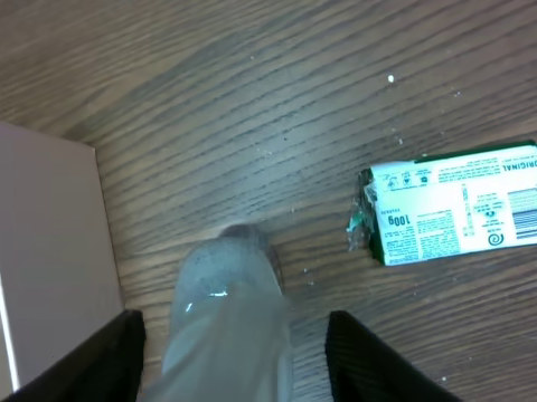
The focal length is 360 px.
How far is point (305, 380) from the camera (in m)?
0.229
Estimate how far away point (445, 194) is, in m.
0.193
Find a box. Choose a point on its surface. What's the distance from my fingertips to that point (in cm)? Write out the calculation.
Where the fingertips would meet: at (228, 332), depth ≈ 9.5 cm
Box: at (452, 204), depth ≈ 19.3 cm
Forward = object depth − fingertip depth = 19.3 − 9.5 = 9.8 cm
Right of the fingertips ≈ 11.9 cm
Down from the fingertips ≈ -3.2 cm
Distance = √(forward² + right² + down²) = √(9.8² + 11.9² + (-3.2)²) = 15.7 cm
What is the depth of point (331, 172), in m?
0.230
